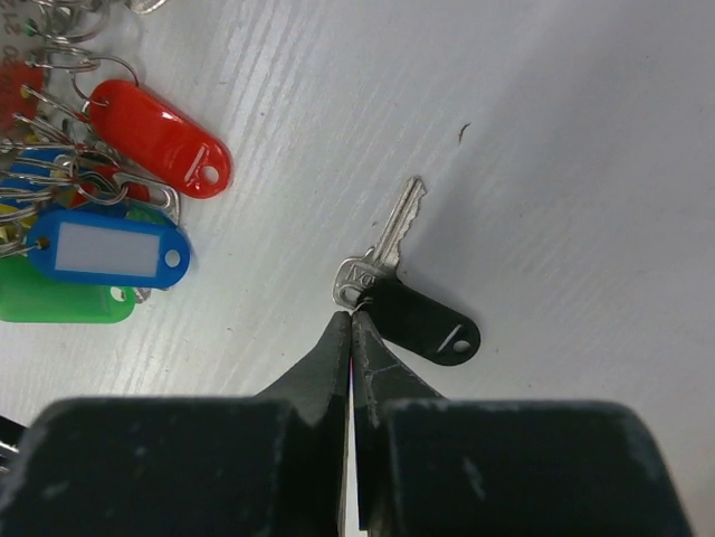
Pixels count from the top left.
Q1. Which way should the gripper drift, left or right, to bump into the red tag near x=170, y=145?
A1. Left

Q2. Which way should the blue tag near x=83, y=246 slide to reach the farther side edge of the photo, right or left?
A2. Right

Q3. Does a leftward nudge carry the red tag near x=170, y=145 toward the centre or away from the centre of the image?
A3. Away from the centre

